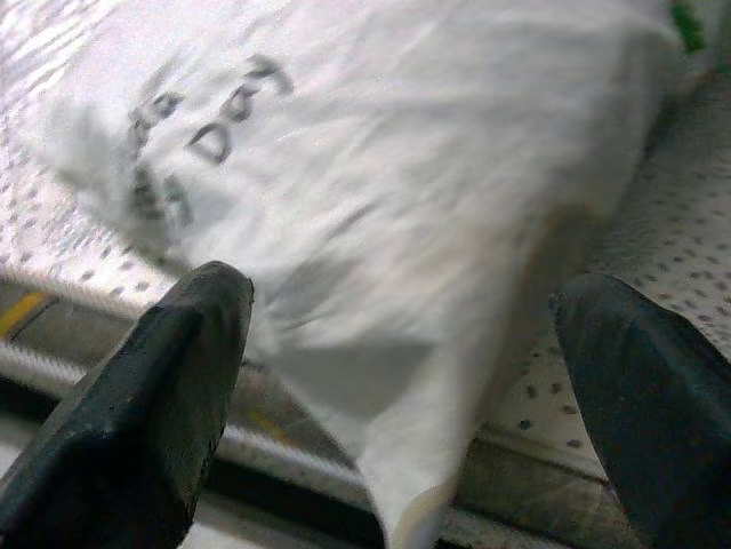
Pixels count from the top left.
Less than 0.04 m from the camera: is that where the spot at pixel 610,444 is?
[A] Yes [B] No
[B] No

Please give distance of the spot at pixel 287,283 from the spot at pixel 157,240.
[A] 0.139 m [B] 0.090 m
[A] 0.139 m

Depth reading at the spot at pixel 419,328?
[A] 0.086 m [B] 0.185 m [C] 0.401 m [D] 0.040 m
[B] 0.185 m

Depth estimate for the spot at pixel 177,28, please.
[A] 0.259 m [B] 0.457 m
[A] 0.259 m

Out of the spot at pixel 157,240 and the spot at pixel 199,97, which is closer in?
[A] the spot at pixel 199,97 [B] the spot at pixel 157,240
[A] the spot at pixel 199,97

Estimate depth: the spot at pixel 470,275.
[A] 0.188 m [B] 0.068 m [C] 0.114 m
[A] 0.188 m

Does the gap between the lens and the spot at pixel 287,283 exceed 0.5 m?
[A] Yes [B] No
[B] No

